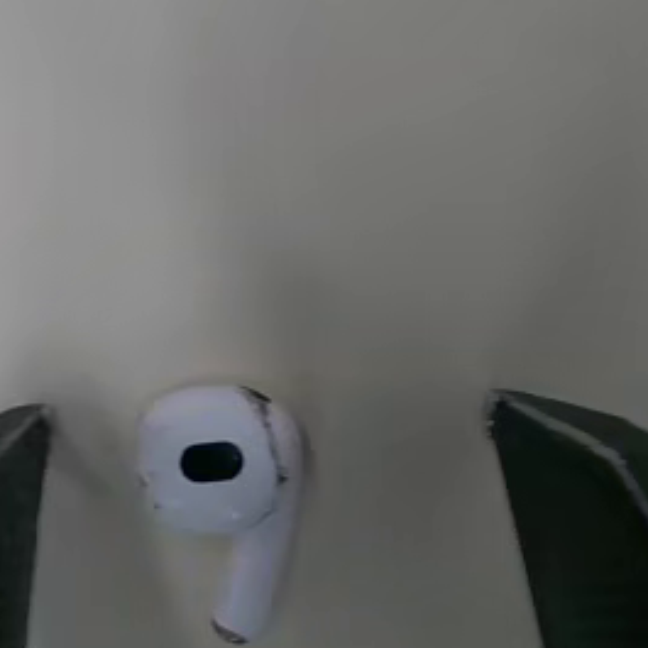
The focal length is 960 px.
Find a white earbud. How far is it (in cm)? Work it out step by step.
Position in the image: (223, 453)
Edge pixels: (155, 514), (297, 514)
Size in pixels = 297 − 155 = 142 px
Real size ≈ 1.5 cm
Distance = focal length × real size ÷ size in pixels = 960 × 1.5 ÷ 142 = 10.1 cm
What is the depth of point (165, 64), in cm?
8.9
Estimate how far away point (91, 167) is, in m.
0.092
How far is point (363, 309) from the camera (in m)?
0.097
